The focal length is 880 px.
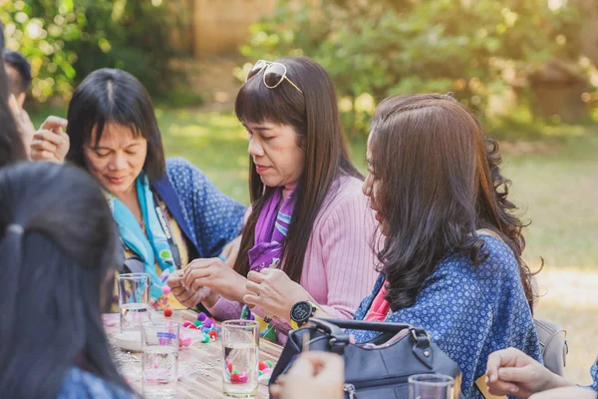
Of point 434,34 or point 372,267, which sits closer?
point 372,267

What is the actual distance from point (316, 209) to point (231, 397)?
111cm

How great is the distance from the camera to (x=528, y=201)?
9.22 metres

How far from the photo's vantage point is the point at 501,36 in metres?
12.0

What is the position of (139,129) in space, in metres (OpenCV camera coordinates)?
(-0.65, -0.29, 3.61)

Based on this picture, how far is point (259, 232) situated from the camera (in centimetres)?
341

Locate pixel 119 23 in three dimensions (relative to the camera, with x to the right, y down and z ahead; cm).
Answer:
(-319, -312, 1570)

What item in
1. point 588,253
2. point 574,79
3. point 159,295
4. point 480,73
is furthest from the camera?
point 574,79

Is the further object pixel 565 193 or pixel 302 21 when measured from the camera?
pixel 302 21

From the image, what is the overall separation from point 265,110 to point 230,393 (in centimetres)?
127

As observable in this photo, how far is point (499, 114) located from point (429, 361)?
1264 centimetres

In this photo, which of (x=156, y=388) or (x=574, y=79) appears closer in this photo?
(x=156, y=388)

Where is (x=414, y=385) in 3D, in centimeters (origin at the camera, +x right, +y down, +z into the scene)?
(23, 37, 174)

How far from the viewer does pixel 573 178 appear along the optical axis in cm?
1052

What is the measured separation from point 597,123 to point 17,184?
1421 centimetres

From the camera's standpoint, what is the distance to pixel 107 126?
11.6 ft

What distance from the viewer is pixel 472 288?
229cm

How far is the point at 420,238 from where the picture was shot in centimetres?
237

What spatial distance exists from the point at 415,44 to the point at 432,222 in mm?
9151

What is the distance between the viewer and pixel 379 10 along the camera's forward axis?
12102 mm

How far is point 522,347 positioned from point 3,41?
1.74m

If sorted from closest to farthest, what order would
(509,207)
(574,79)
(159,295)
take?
(509,207) < (159,295) < (574,79)

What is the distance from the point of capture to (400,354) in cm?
194
